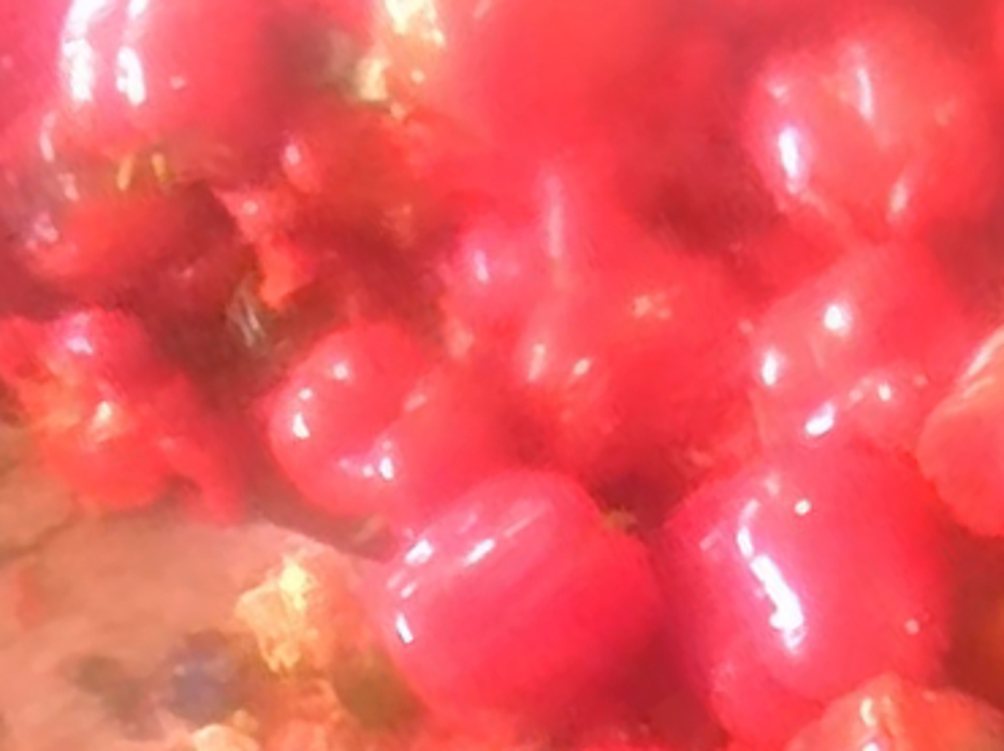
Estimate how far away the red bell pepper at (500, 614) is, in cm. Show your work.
Opposite edges: (424, 704), (612, 515)
Real size ≈ 10.6 cm
Apparent size = √((612 − 424)² + (704 − 515)²) = 267 px
Focal length ≈ 1650 px
Distance from the camera = focal length × real size ÷ apparent size = 1650 × 10.6 ÷ 267 = 65.5 cm
